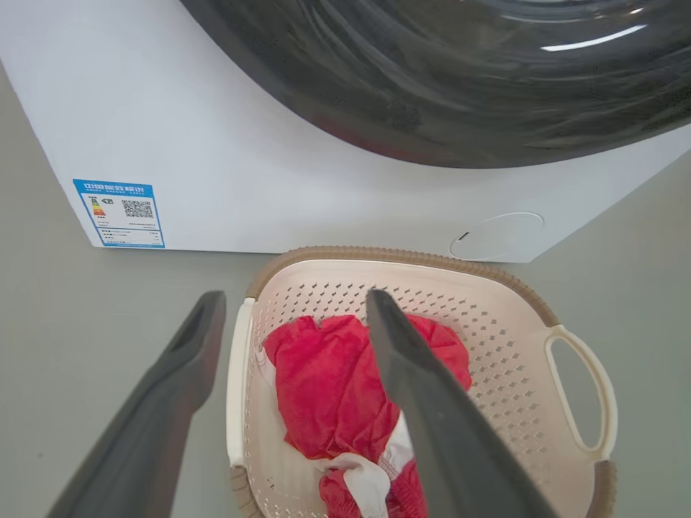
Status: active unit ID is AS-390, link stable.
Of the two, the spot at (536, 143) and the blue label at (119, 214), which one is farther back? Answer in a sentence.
Between the spot at (536, 143) and the blue label at (119, 214), the object deeper in the scene is the blue label at (119, 214).
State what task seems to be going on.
Handling laundry at a washing machine
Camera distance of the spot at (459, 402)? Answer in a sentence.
Judging by eye, the spot at (459, 402) is 6.8 cm from the camera.
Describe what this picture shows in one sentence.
A gripper's two dark fingers reach over a pale laundry basket holding red and white fabric, in front of a white appliance with a large dark round door.
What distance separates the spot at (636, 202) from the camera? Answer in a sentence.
Relative to the camera, the spot at (636, 202) sits at a depth of 75.0 cm.
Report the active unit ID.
AS-390
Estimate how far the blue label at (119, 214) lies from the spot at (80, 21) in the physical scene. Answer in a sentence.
The spot at (80, 21) and the blue label at (119, 214) sit about 19.4 cm from each other.
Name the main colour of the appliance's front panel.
White
